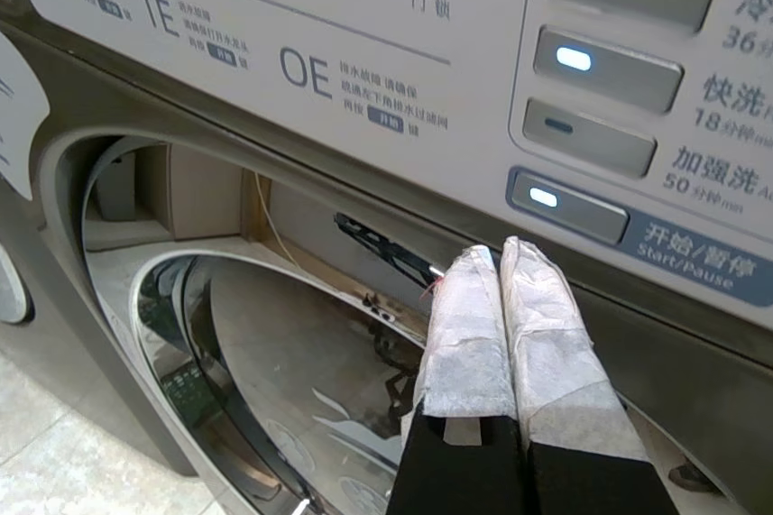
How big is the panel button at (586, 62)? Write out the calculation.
Actual span: about 2.8 cm
Opposite edges: (537, 47), (676, 91)
Apparent span = sqrt((676 - 537)^2 + (91 - 47)^2) = 146 px
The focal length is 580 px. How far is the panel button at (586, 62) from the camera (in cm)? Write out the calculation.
Distance from the camera = focal length * actual span / apparent span = 580 * 2.8 / 146 = 11.1 cm
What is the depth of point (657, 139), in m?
0.118
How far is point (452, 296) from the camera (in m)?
0.109
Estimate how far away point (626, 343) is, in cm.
16.5
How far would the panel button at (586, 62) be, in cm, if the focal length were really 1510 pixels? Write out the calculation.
Distance from the camera = focal length * actual span / apparent span = 1510 * 2.8 / 146 = 29.0 cm
